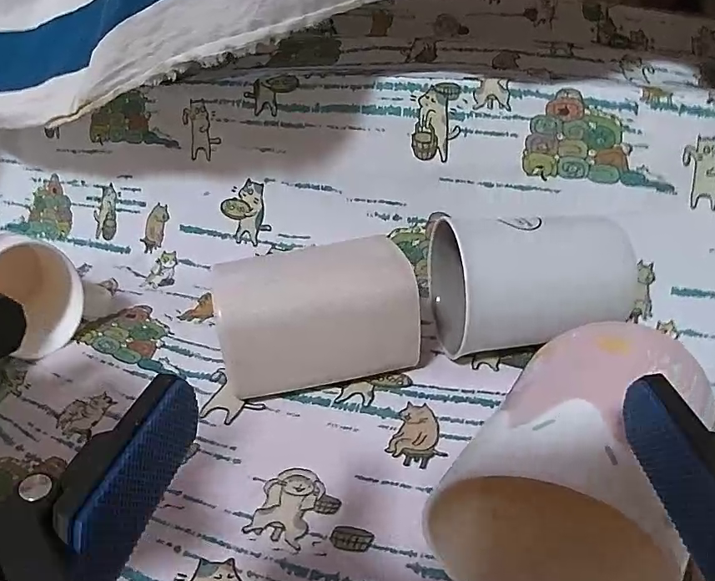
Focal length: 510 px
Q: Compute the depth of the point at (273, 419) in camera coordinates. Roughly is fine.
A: about 256 mm
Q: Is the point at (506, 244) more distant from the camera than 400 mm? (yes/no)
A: no
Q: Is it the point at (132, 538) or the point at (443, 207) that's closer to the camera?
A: the point at (132, 538)
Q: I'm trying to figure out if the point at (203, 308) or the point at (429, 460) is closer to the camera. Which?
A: the point at (429, 460)
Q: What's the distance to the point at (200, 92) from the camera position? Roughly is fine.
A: about 387 mm
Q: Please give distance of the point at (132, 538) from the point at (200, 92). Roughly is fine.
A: about 380 mm
